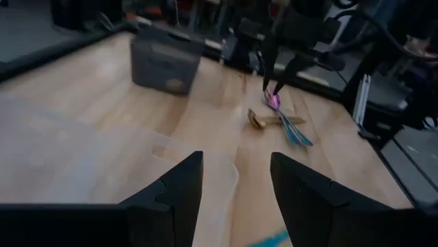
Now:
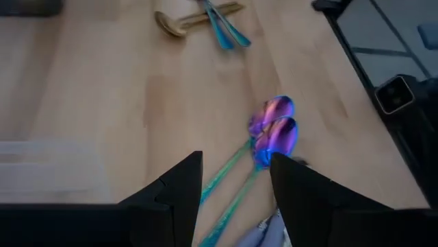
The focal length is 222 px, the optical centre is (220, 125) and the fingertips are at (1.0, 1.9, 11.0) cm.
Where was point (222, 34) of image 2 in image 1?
[292, 134]
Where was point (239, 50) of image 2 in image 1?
[303, 147]
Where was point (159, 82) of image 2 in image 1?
[246, 152]
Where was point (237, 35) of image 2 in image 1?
[302, 137]
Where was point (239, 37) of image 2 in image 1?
[304, 138]
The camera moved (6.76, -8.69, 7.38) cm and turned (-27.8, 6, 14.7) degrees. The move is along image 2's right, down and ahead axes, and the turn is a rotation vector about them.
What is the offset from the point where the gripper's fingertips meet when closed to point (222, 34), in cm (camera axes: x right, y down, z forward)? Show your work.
Same point in image 1: (292, 134)
Lens distortion: small
With the camera's turn undone = (292, 134) rotated by (27.8, -6, -14.7) degrees = (259, 3)
Disparity in x = 259 − 222 = 37 px
Pixels from centre = 259 − 220 = 39 px
Depth = (focal length × move right − pixels from centre × move ahead) ÷ disparity = (222 × 6.76 − 39 × 7.38) ÷ 37 = (1500.72 − 287.82) ÷ 37 = 1212.9 ÷ 37 = 32.8 cm
Right of the camera = (x − centre x) × depth ÷ focal length = (222 − 220) × 32.8 ÷ 222 = 0.3 cm
Down from the camera = (y − centre y) × depth ÷ focal length = (34 − 125) × 32.8 ÷ 222 = -13.4 cm
Offset = (right, down, depth) − fingertips = (0.3, -13.4, 32.8) − (1.0, 1.9, 11.0) = (-0.7, -15.3, 21.8) cm
Is that point where the fingertips would close? no
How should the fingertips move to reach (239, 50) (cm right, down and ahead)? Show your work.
Same point in image 1: (303, 147)
Lens distortion: small
With the camera's turn undone = (303, 147) rotated by (27.8, -6, -14.7) degrees = (272, 16)
Disparity in y = 16 − 50 = -34 px
Pixels from centre = 16 − 125 = -109 px
Depth = (focal length × move down − pixels from centre × move ahead) ÷ disparity = (222 × (-8.69) − (-109) × 7.38) ÷ (-34) = (-1929.18 − (-804.42)) ÷ (-34) = -1124.76 ÷ (-34) = 33.1 cm
Right of the camera = (x − centre x) × depth ÷ focal length = (239 − 220) × 33.1 ÷ 222 = 2.8 cm
Down from the camera = (y − centre y) × depth ÷ focal length = (50 − 125) × 33.1 ÷ 222 = -11.2 cm
Offset = (right, down, depth) − fingertips = (2.8, -11.2, 33.1) − (1.0, 1.9, 11.0) = (1.8, -13.1, 22.1) cm
Is that point where the fingertips would close? no
